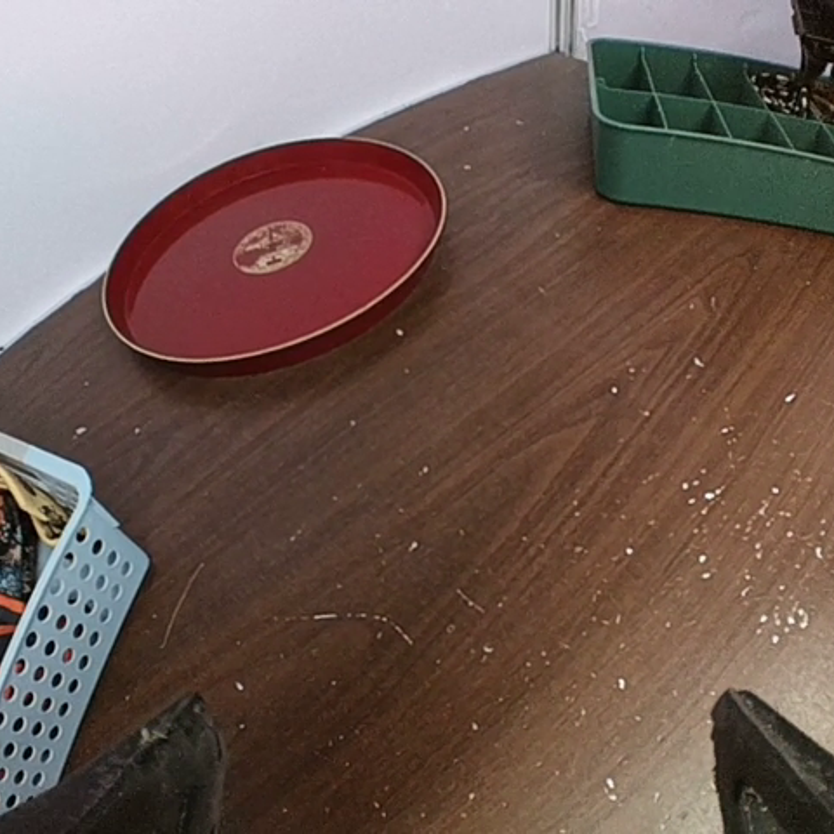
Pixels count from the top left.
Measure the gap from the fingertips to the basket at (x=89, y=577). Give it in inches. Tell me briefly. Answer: Distance is 9.9 inches.
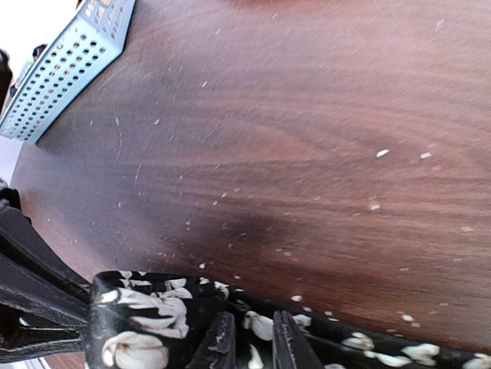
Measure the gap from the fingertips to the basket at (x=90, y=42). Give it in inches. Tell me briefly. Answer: Distance is 12.7 inches.
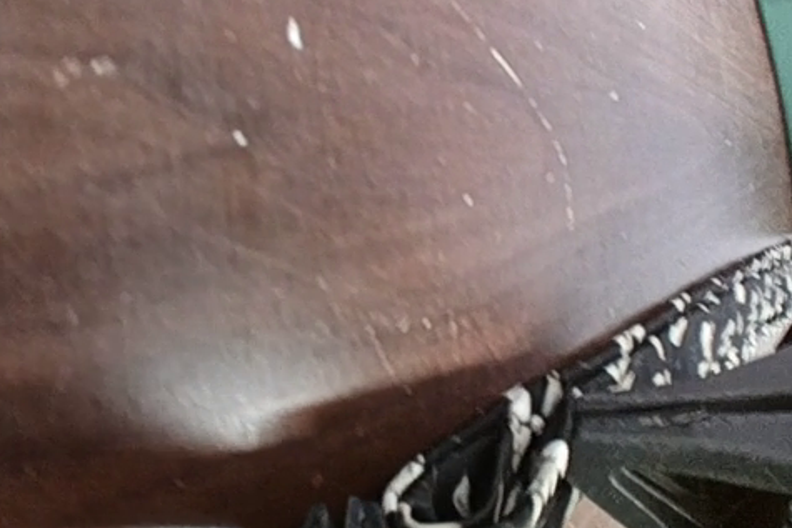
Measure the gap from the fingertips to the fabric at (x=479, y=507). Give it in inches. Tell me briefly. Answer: Distance is 1.1 inches.
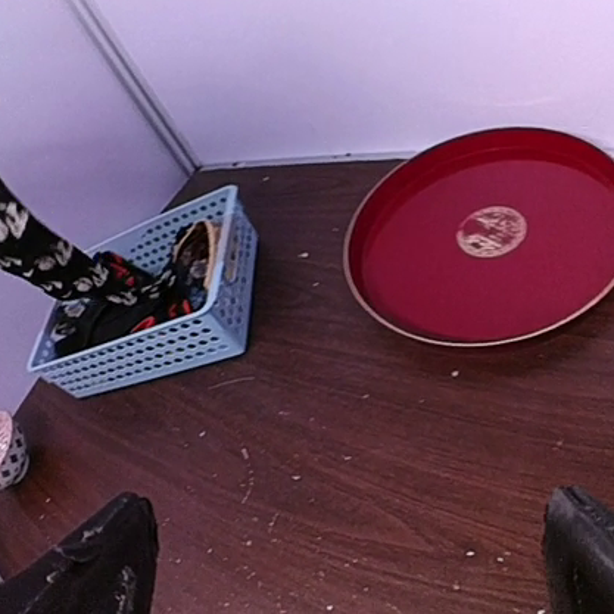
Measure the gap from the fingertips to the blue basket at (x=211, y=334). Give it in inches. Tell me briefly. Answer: Distance is 16.3 inches.
